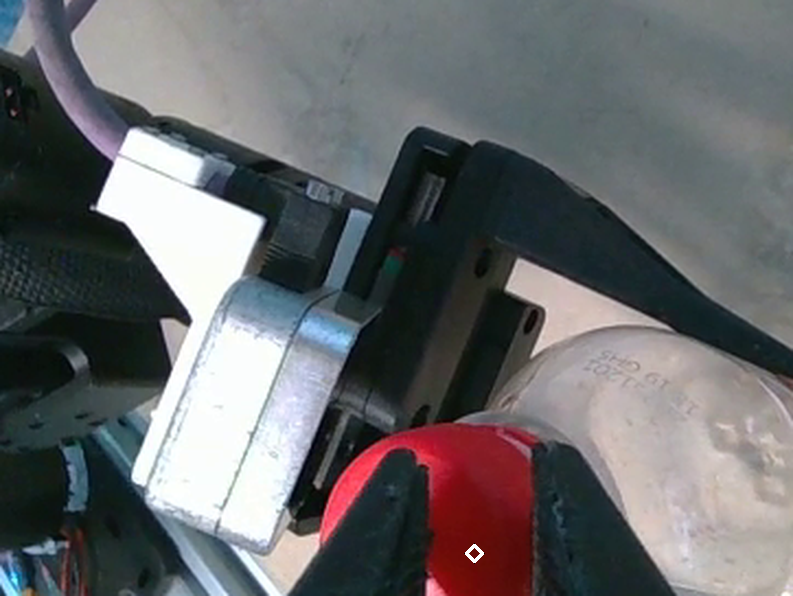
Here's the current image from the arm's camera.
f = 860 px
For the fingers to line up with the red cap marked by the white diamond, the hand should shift 1 millimeter to the left.
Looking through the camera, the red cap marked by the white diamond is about 99 millimeters away.
